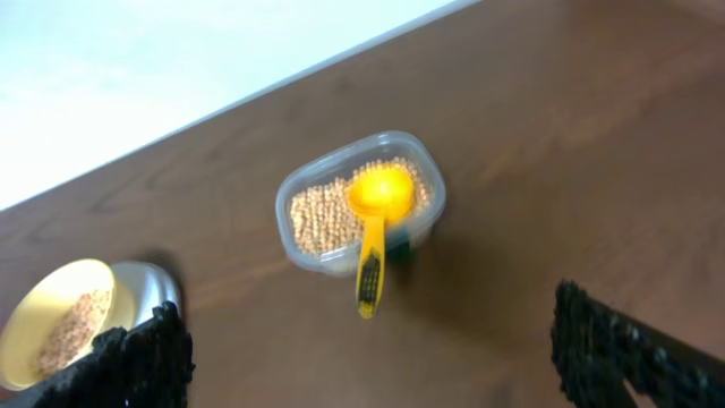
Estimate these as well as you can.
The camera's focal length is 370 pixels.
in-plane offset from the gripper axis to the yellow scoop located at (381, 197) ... Right 2.0 cm, down 7.3 cm.
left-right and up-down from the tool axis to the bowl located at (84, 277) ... Left 29.5 cm, down 16.3 cm.
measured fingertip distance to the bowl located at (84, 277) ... 41.7 cm.
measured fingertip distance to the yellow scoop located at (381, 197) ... 26.7 cm.
